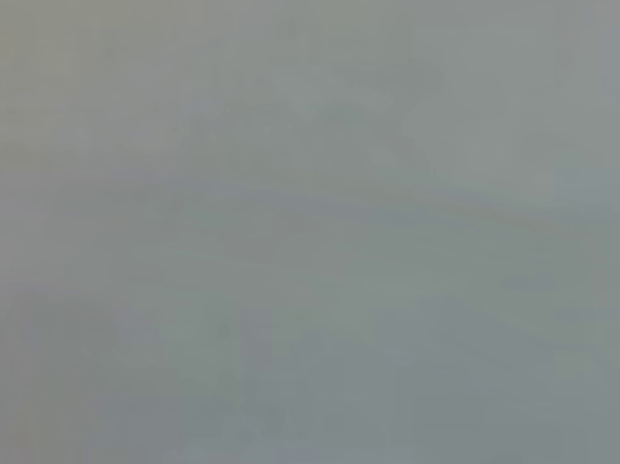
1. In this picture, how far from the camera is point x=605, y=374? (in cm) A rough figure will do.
~46 cm.
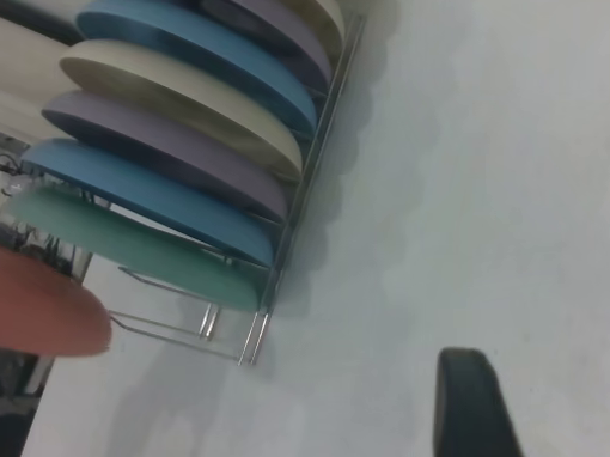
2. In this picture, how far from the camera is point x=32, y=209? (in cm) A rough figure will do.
~47 cm.
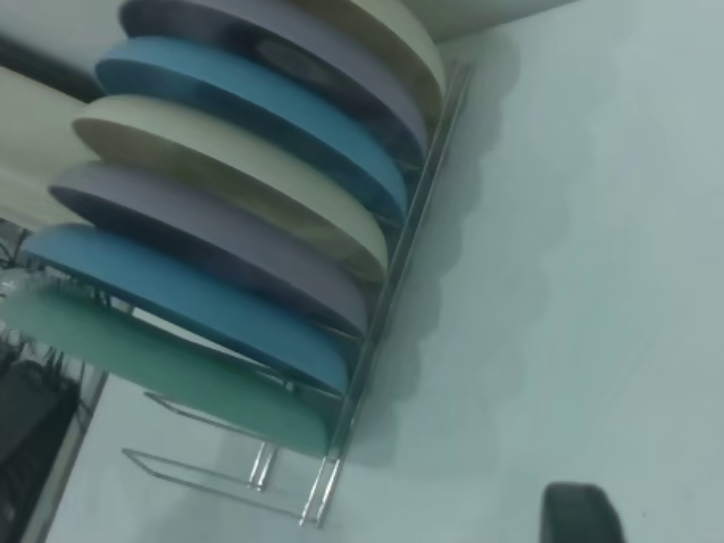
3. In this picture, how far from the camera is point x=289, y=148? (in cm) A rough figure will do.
~48 cm.
